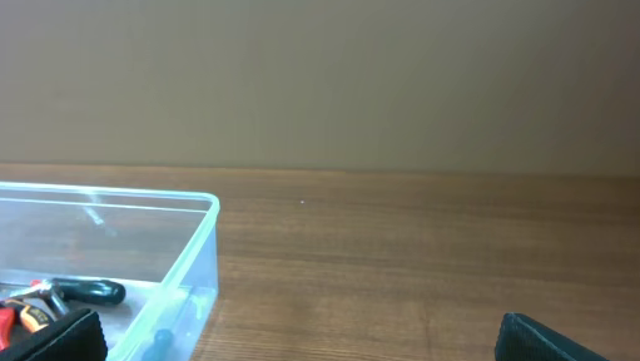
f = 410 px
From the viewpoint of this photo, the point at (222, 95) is 59.3 cm away.
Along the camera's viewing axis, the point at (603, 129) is 57.8 cm out.
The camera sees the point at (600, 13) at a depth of 51.5 cm.
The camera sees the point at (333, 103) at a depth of 58.6 cm.
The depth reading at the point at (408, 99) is 57.5 cm.
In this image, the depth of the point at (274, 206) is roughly 52.6 cm.
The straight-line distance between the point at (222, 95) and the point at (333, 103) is 16.4 cm.
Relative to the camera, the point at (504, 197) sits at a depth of 54.8 cm.
